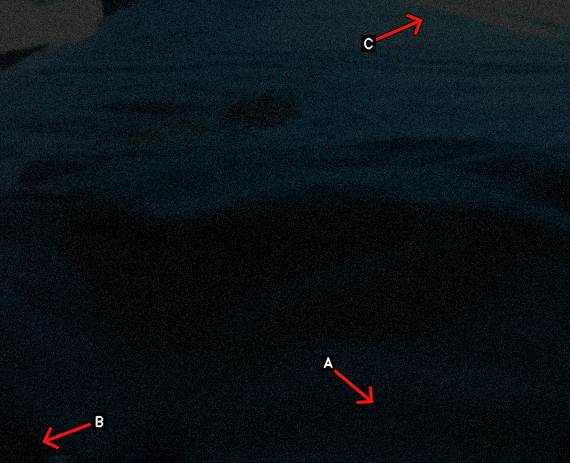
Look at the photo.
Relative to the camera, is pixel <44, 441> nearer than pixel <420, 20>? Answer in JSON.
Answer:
{"estimate": true}
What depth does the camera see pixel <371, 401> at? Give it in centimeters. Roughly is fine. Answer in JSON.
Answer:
{"estimate_cm": 15}
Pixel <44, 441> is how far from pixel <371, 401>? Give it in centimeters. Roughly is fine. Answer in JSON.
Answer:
{"estimate_cm": 9}
